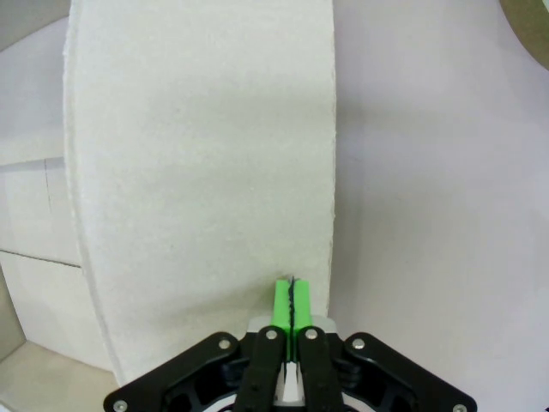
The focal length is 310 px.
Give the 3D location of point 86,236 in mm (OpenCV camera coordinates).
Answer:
(-73, 9, 103)

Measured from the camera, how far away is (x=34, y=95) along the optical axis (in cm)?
19.5

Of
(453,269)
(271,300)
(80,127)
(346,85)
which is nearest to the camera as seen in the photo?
(80,127)

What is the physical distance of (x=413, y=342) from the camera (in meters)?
0.216

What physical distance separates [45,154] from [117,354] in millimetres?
191

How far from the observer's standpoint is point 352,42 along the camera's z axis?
0.169 metres

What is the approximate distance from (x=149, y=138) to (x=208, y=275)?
62mm

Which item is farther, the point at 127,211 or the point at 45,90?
the point at 45,90

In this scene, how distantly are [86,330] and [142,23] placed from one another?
0.920 feet

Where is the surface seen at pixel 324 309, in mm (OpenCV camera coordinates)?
(26, 50, 153)

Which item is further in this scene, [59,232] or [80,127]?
[59,232]

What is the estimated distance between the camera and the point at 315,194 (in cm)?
13.5

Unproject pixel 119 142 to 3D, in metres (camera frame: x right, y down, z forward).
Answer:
(-0.058, -0.027, 0.102)

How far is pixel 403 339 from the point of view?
21.6 cm

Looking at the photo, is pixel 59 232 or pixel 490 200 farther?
pixel 59 232

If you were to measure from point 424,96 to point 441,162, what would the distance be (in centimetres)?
4.5

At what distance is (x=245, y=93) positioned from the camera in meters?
0.115

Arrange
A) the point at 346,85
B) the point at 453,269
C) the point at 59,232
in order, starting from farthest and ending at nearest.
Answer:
the point at 59,232 → the point at 453,269 → the point at 346,85

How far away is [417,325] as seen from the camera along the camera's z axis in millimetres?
212

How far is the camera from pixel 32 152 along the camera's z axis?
0.683ft

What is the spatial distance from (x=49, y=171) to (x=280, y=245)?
21.6 cm

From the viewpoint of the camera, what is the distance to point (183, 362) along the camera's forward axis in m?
0.087

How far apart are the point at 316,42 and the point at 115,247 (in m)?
0.120
